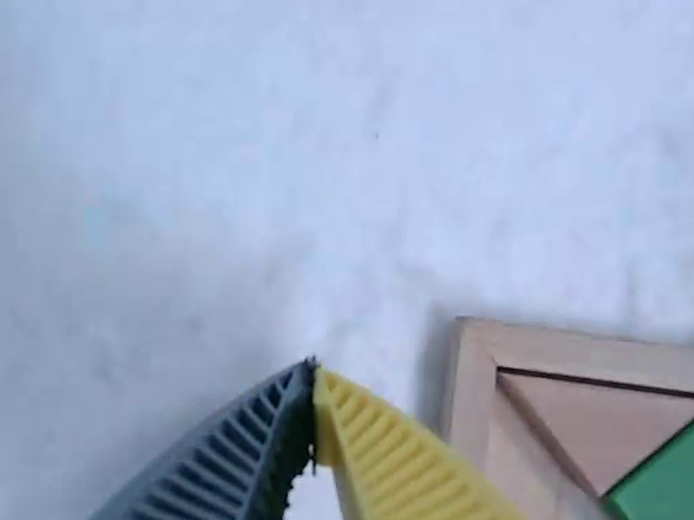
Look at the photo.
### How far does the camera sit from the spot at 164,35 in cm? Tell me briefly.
That's 13.3 cm.

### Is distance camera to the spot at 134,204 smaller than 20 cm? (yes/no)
yes

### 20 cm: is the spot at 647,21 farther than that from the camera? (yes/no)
no

